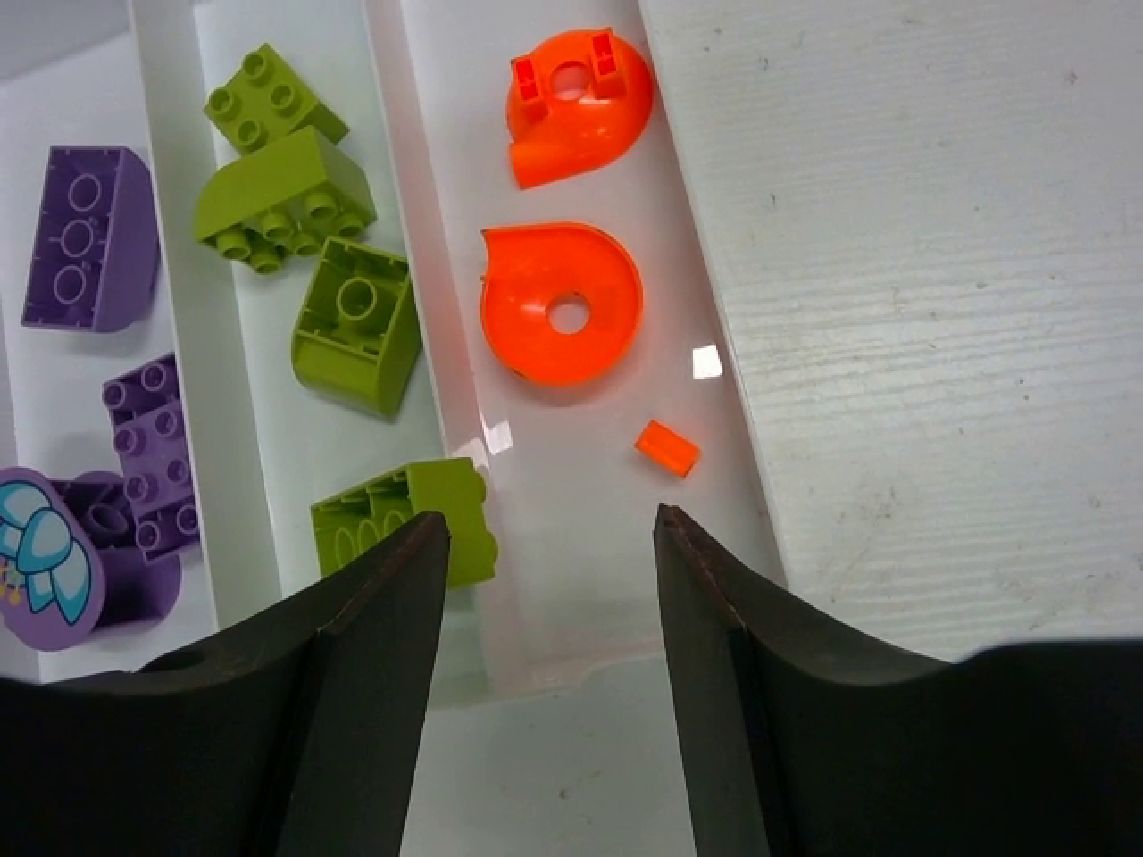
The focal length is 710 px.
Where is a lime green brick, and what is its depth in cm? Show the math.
Pixel: (263, 102)
Edges: (237, 150), (306, 85)
Span in the image = √((306 - 237)² + (150 - 85)²) = 95 px
Physical span ≈ 3.0 cm
Distance = focal length · physical span / span in the image = 710 · 3.0 / 95 = 22.4 cm
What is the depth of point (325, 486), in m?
0.232
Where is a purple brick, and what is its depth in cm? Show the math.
Pixel: (93, 275)
Edges: (84, 329), (113, 148)
Span in the image = √((113 - 84)² + (329 - 148)²) = 183 px
Physical span ≈ 6.2 cm
Distance = focal length · physical span / span in the image = 710 · 6.2 / 183 = 24.1 cm
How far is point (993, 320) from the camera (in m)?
0.196
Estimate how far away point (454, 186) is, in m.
0.230
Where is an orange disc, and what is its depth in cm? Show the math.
Pixel: (545, 266)
Edges: (561, 224), (561, 384)
Span in the image = 384 - 224 = 160 px
Physical span ≈ 4.7 cm
Distance = focal length · physical span / span in the image = 710 · 4.7 / 160 = 20.9 cm
